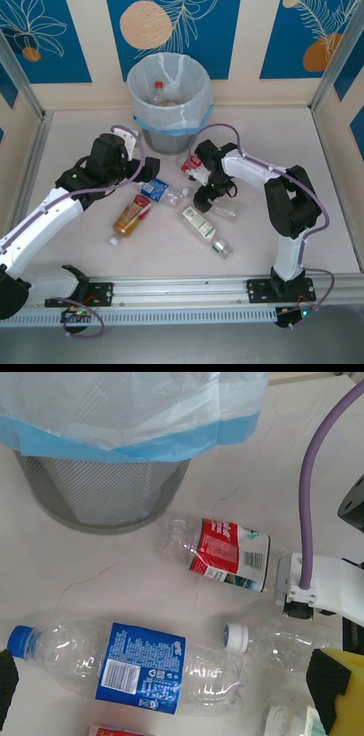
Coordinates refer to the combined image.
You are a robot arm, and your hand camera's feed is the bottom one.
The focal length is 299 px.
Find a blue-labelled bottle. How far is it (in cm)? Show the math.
Pixel: (139, 664)
Endpoints: (8, 641), (240, 687)
Apparent size = √((240 − 8)² + (687 − 641)²) = 237 px
True size ≈ 23.2 cm
Depth = focal length × true size ÷ apparent size = 299 × 23.2 ÷ 237 = 29.3 cm
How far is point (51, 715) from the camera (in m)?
0.286
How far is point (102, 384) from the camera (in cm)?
18.9
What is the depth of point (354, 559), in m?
0.421
